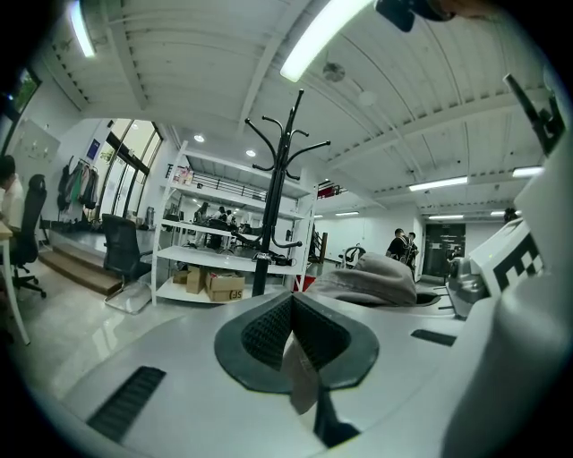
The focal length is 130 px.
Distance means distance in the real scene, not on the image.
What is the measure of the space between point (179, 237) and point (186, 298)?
1.839 m

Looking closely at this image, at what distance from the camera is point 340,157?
7.988ft

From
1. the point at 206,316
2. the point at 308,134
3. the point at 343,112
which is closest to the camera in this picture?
the point at 206,316

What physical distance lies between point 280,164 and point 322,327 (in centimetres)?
55.8

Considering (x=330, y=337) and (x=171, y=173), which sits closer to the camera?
(x=330, y=337)

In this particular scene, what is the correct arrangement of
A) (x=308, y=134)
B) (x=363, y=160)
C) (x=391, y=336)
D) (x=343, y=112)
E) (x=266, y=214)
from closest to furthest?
(x=391, y=336), (x=266, y=214), (x=308, y=134), (x=343, y=112), (x=363, y=160)

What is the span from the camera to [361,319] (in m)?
0.060

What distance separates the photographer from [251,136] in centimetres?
209.5

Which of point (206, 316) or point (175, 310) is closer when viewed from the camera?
point (206, 316)

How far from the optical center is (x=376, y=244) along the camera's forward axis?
4.190 m

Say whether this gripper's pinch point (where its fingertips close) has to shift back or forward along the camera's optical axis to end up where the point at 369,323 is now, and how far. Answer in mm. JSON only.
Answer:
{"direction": "back", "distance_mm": 54}

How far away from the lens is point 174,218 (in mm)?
1295

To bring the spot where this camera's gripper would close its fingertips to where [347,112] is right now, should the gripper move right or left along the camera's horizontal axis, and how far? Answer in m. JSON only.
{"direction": "right", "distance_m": 0.798}

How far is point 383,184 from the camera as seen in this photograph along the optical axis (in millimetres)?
3063

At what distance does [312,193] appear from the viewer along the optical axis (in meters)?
2.084

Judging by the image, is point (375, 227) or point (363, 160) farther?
point (375, 227)

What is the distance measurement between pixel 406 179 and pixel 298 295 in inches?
151.07

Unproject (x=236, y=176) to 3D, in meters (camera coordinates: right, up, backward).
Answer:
(-0.759, 0.753, -1.847)

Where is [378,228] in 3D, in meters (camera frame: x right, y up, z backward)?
(3.159, -0.031, -4.245)

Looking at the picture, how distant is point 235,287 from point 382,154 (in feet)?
10.475

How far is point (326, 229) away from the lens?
219.69 inches

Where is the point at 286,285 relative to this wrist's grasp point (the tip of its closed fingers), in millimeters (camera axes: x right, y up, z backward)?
(-33, -943, -2088)

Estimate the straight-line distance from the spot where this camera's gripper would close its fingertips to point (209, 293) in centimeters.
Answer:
167.4

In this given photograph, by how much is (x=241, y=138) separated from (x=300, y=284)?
268.8 centimetres

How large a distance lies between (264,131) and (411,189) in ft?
9.991

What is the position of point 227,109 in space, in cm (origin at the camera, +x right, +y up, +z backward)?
(-93.6, 183.1, -158.4)

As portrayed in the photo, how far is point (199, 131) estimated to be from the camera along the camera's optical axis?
1911 millimetres
